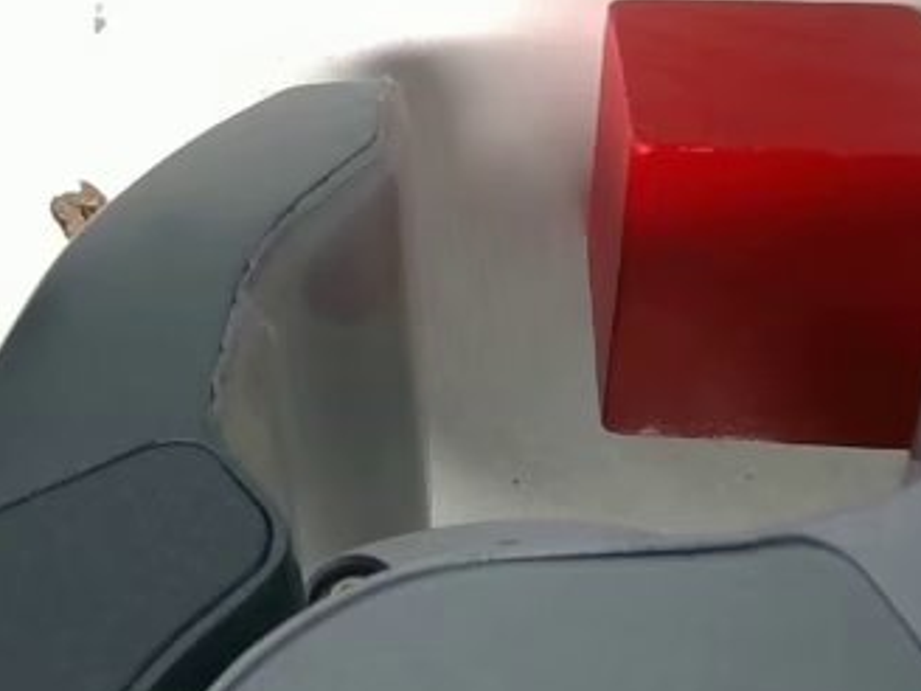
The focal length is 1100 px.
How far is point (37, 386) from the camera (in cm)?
8.2
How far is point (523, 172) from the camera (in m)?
0.158
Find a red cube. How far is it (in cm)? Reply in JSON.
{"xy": [801, 161], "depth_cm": 10.8}
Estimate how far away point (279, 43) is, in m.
0.152
